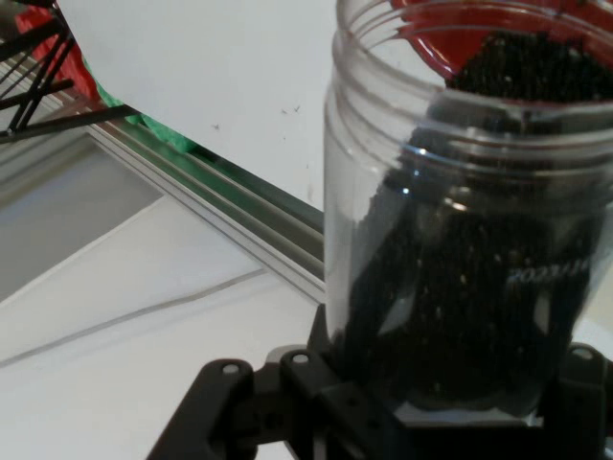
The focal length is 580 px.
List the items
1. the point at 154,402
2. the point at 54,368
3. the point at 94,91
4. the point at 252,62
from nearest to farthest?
the point at 252,62, the point at 154,402, the point at 54,368, the point at 94,91

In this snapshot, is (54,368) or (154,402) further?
(54,368)

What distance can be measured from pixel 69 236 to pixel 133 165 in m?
0.145

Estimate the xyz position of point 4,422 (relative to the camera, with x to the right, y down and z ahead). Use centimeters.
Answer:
(-34.6, 22.0, 66.8)

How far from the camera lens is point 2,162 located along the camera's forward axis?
3.298 feet

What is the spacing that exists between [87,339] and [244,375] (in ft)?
2.188

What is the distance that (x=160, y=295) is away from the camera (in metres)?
0.755

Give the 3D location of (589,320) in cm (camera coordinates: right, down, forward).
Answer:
(15.1, 4.9, 31.3)

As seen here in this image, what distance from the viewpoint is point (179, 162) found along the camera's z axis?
846 mm

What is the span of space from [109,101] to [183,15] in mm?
537

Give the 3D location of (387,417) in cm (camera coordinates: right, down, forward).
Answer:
(1.4, 3.3, 10.2)

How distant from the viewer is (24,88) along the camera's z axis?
1081 millimetres

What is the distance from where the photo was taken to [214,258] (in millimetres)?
778

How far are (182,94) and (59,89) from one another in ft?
1.829

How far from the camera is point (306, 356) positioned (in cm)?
13.6

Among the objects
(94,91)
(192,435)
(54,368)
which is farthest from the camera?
(94,91)

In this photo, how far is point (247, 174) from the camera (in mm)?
796

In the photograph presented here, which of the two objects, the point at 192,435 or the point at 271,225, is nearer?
the point at 192,435

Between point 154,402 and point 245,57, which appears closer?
point 245,57

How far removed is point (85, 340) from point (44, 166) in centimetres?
44.1

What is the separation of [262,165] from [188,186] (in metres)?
0.311

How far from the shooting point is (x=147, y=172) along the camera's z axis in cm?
88.8

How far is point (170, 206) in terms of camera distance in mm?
884
